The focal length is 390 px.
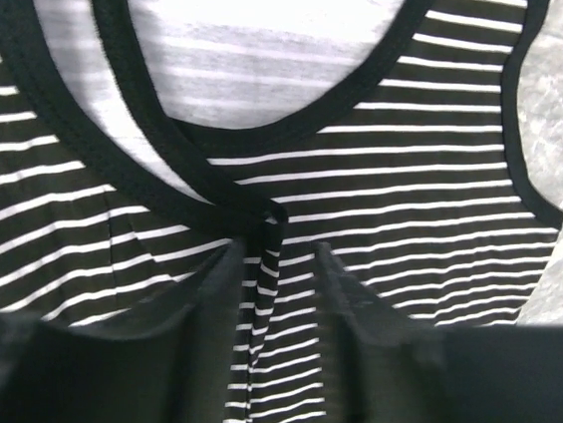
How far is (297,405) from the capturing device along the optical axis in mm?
208

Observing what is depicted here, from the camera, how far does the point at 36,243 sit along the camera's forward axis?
134mm

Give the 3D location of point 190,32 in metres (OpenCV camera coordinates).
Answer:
(-0.030, -0.060, 0.130)

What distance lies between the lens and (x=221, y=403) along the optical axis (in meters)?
0.111

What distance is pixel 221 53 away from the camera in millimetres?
136

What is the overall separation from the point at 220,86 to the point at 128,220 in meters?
0.059

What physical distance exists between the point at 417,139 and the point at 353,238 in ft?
0.180

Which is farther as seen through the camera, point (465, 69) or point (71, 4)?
point (465, 69)

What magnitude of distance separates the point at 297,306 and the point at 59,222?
10.6 centimetres

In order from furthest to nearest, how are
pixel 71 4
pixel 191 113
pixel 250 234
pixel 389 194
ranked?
1. pixel 389 194
2. pixel 250 234
3. pixel 191 113
4. pixel 71 4

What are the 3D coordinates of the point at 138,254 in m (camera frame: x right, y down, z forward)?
(-0.054, 0.016, 0.149)

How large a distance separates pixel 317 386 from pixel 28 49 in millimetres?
192

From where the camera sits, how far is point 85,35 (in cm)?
12.0

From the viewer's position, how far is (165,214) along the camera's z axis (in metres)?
0.145

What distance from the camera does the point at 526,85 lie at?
0.193 m

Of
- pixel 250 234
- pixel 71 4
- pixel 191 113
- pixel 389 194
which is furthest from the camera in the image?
pixel 389 194

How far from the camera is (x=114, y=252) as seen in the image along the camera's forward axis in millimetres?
145

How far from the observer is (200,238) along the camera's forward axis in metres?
0.154

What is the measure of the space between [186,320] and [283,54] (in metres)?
0.106

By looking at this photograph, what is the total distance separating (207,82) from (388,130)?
0.081 m

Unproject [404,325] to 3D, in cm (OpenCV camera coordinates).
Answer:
(2.3, 2.1, 7.3)

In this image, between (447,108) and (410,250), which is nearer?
(447,108)

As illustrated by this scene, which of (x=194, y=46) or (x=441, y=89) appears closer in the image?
(x=194, y=46)
